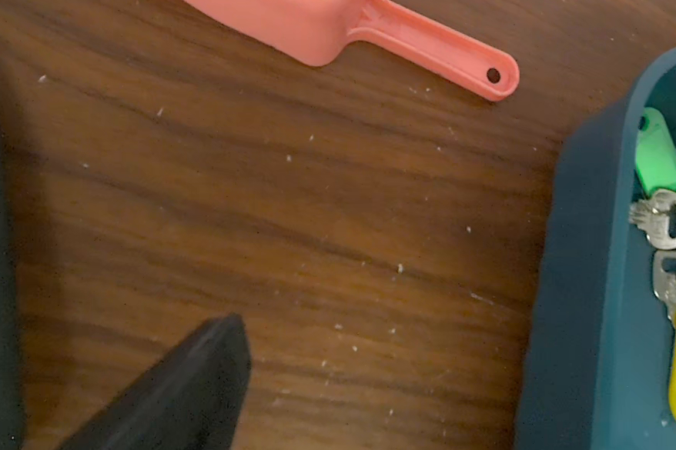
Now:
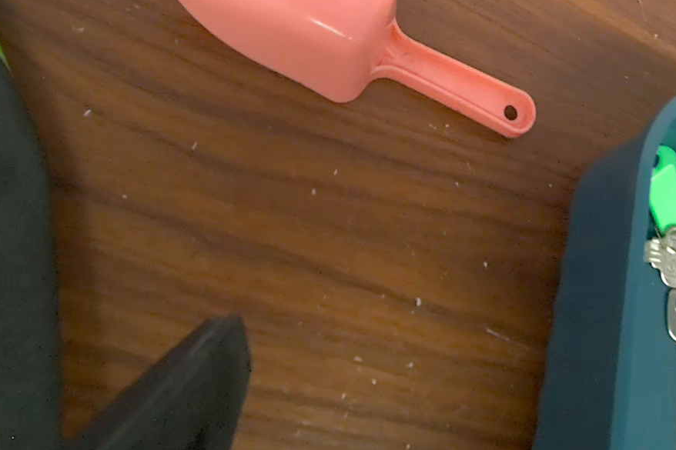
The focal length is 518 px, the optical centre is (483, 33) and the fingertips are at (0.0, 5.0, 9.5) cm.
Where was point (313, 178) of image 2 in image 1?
[288, 145]
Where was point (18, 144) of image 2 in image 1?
out of view
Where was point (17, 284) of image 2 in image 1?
out of view
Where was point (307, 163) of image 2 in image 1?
[281, 129]
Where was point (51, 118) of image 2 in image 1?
[2, 83]
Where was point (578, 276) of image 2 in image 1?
[564, 240]
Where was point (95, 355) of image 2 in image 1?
[58, 329]
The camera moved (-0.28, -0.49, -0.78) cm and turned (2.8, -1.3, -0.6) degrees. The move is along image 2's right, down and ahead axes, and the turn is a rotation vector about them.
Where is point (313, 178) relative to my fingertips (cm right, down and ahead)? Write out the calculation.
Match in image 1: (288, 145)
Lens distortion: small
Corrected for the turn = (288, 145) rotated by (-2.8, 1.3, 0.6) degrees = (298, 169)
Shift in x = 298 - 313 = -15 px
Pixels from centre = 298 - 483 = -185 px
Depth = (focal length · move right - pixels from centre · move ahead) / shift = (518 · (-0.28) - (-185) · (-0.78)) / (-15) = (-145.04 - 144.3) / (-15) = -289.34 / (-15) = 19.3 cm
Right of the camera ≈ -6.3 cm
Down from the camera ≈ 5.0 cm
From the fingertips = (right, down, depth) - fingertips = (-6.3, 5.0, 19.3) - (0.0, 5.0, 9.5) = (-6.3, 0.0, 9.8) cm
Between the fingers? no
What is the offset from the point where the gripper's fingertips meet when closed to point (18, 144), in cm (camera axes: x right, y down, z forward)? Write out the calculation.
Match in image 1: out of view, so can't triangulate
Depth by eye ≈ 14.9 cm
Right of the camera ≈ -13.4 cm
Down from the camera ≈ 2.9 cm
From the fingertips = (right, down, depth) - fingertips = (-13.4, 2.9, 14.9) - (0.0, 5.0, 9.5) = (-13.4, -2.1, 5.4) cm
Between the fingers? no
